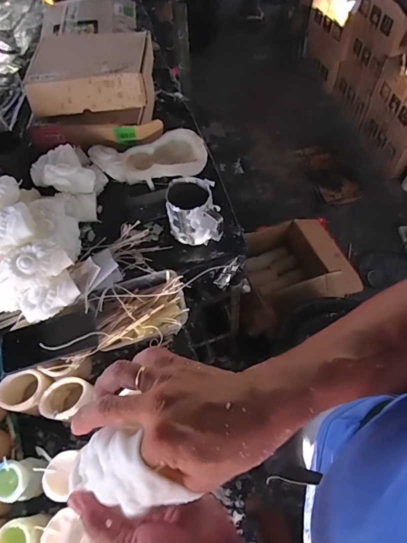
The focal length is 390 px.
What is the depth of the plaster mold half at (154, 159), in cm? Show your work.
Edges: (92, 162), (203, 140)
Actual size: about 25.0 cm
Size in the image = sqrt((203 - 92)^2 + (162 - 140)^2) = 113 px
Distance = focal length * actual size / size in the image = 390 * 25.0 / 113 = 86.3 cm
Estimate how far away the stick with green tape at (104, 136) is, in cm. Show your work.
Edges: (31, 138), (163, 133)
Actual size: about 29.8 cm
Size in the image = sqrt((163 - 31)^2 + (138 - 133)^2) = 132 px
Distance = focal length * actual size / size in the image = 390 * 29.8 / 132 = 88.0 cm
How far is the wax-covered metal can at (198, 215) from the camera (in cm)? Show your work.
Edges: (193, 177), (193, 246)
Actual size: about 13.3 cm
Size in the image = 246 - 177 = 69 px
Distance = focal length * actual size / size in the image = 390 * 13.3 / 69 = 75.2 cm
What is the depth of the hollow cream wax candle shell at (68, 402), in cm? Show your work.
Edges: (45, 417), (83, 379)
Actual size: about 9.1 cm
Size in the image = sqrt((83 - 45)^2 + (417 - 379)^2) = 54 px
Distance = focal length * actual size / size in the image = 390 * 9.1 / 54 = 65.7 cm
